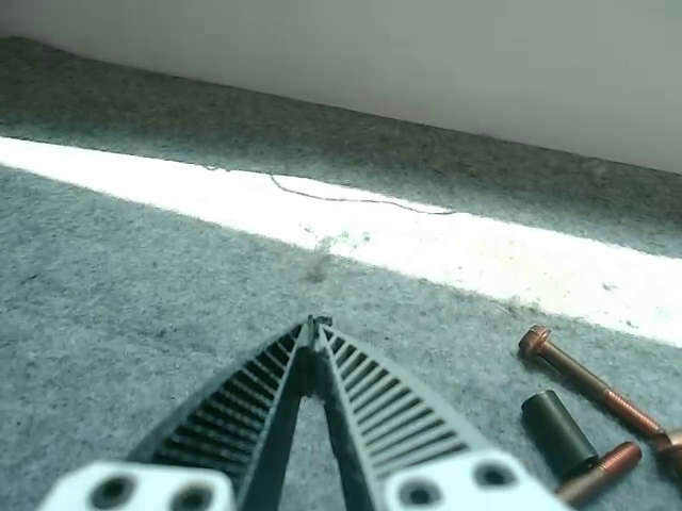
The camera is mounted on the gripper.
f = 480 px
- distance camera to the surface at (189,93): 45.8 cm.
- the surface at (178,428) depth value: 8.8 cm.
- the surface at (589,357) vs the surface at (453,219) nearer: The surface at (589,357).
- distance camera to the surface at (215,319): 26.6 cm.
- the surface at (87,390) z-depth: 22.9 cm.
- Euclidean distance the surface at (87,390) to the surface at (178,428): 17.1 cm.
